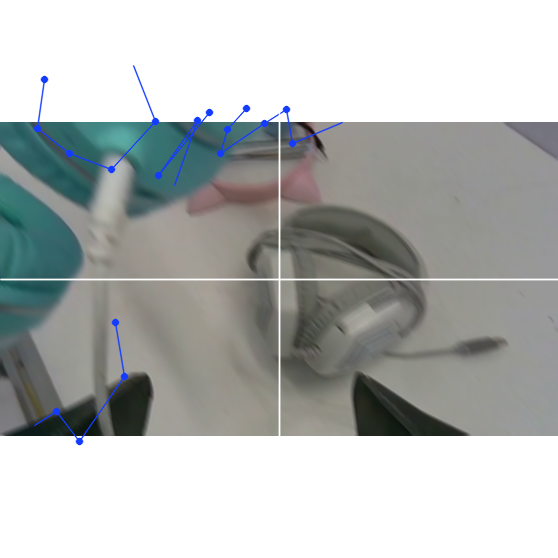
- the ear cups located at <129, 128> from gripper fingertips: 8.8 centimeters.
